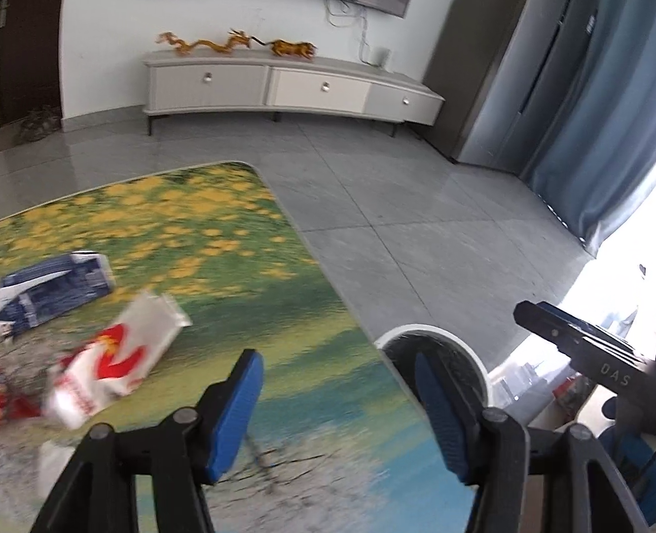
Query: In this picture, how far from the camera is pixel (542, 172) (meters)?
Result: 1.97
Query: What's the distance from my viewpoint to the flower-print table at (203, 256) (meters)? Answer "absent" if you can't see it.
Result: 0.28
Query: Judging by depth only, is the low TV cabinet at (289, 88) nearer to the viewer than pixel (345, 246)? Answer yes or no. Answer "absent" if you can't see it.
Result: no
